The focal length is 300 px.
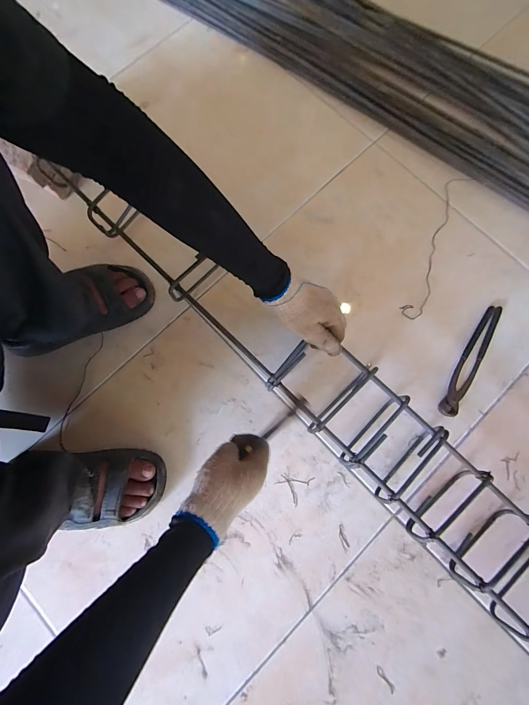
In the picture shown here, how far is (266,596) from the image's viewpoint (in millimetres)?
463

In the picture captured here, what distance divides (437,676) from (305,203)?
0.809 m

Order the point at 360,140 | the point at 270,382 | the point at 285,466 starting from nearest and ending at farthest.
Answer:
the point at 270,382, the point at 285,466, the point at 360,140

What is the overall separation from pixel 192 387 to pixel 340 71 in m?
0.712

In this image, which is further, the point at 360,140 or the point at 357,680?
the point at 360,140

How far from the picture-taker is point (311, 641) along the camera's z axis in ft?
1.484

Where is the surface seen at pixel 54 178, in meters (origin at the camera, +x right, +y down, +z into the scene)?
(-0.378, -0.312, 0.535)

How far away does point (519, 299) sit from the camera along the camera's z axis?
55.5 centimetres

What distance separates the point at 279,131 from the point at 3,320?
0.601m

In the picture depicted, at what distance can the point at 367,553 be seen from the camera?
47.3cm

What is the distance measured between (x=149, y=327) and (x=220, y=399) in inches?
7.16

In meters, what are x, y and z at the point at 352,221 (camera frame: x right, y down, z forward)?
(0.172, -0.255, 0.579)

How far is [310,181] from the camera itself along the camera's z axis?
0.598m

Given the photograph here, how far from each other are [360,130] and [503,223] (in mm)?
337

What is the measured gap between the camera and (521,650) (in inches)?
17.65

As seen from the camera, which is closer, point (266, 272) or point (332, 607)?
point (266, 272)

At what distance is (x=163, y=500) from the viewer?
1.596ft

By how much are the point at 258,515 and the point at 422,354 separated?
0.391 metres

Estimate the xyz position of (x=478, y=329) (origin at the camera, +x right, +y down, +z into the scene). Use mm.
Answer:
(386, -42, 539)

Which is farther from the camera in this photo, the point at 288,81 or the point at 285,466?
the point at 288,81

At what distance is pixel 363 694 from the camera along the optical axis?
439mm

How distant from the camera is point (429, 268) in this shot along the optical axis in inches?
22.11

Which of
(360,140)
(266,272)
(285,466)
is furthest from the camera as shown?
(360,140)
